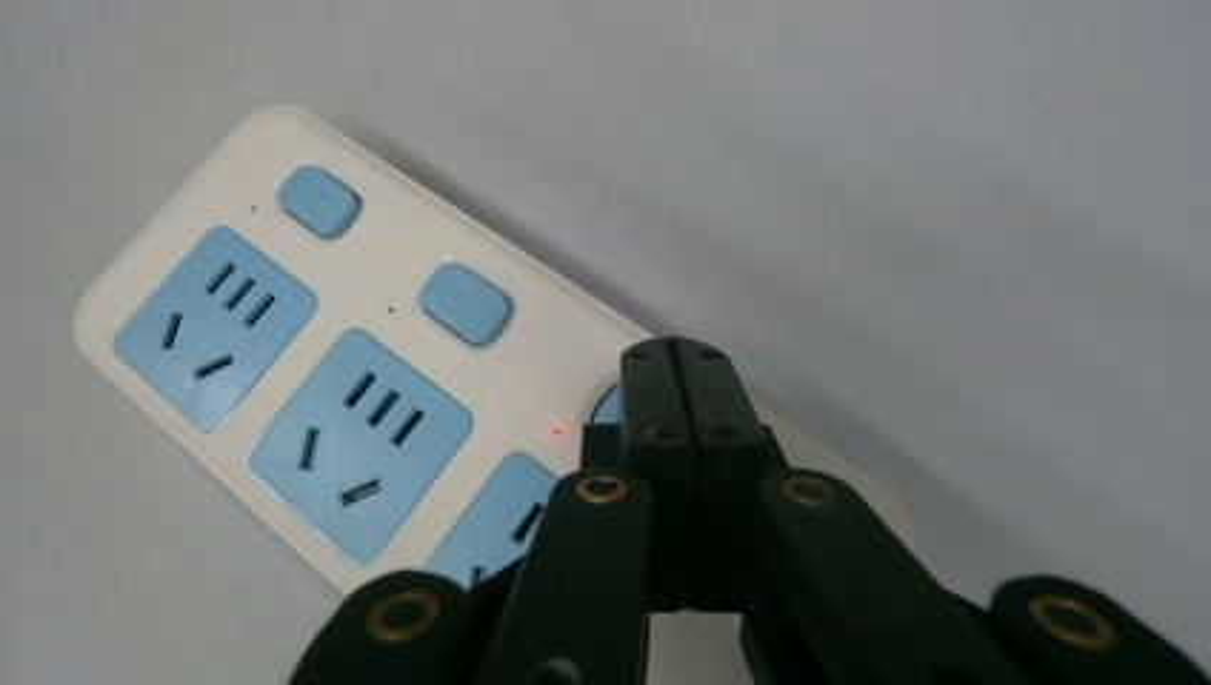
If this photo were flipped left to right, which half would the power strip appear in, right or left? right
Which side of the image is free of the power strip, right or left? right
